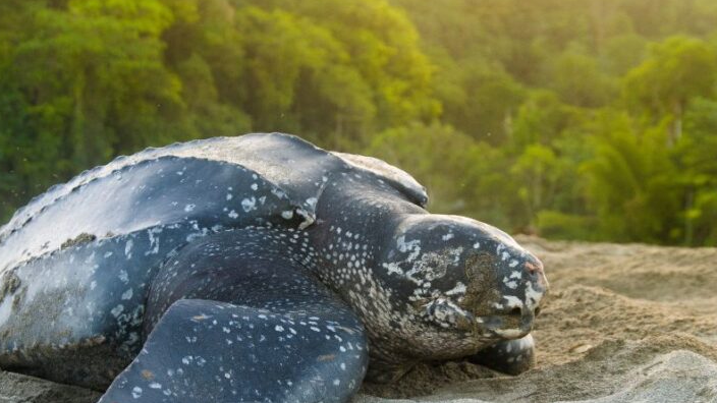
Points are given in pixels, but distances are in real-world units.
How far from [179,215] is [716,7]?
6858 cm

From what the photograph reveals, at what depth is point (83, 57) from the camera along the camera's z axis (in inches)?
959

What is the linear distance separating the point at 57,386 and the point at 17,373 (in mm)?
204

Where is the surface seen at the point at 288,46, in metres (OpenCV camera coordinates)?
(-2.36, -5.27, 30.88)

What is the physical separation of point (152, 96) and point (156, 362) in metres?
23.6

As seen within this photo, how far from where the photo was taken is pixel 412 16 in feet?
163

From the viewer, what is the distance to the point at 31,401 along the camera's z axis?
2815mm

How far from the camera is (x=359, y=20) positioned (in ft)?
125

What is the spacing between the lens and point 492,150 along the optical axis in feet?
137

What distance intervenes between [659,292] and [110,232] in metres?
3.17

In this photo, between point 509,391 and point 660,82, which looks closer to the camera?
point 509,391

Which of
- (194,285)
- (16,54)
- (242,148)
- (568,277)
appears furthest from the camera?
(16,54)

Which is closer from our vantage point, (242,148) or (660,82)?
(242,148)

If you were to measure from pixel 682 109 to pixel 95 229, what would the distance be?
1827 inches

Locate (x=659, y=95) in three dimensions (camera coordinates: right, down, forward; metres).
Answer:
(15.52, -5.49, 45.80)

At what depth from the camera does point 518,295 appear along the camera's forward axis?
2544 mm

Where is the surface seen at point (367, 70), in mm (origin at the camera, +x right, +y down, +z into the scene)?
(357, -5210, 36031)

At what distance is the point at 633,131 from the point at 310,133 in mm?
17651

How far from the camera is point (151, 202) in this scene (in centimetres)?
302

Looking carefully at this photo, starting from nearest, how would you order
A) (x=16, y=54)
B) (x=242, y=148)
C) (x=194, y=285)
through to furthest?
(x=194, y=285)
(x=242, y=148)
(x=16, y=54)

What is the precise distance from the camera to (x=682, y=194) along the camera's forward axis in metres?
35.5

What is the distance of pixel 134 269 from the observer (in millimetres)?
2846

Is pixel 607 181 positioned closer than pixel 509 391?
No
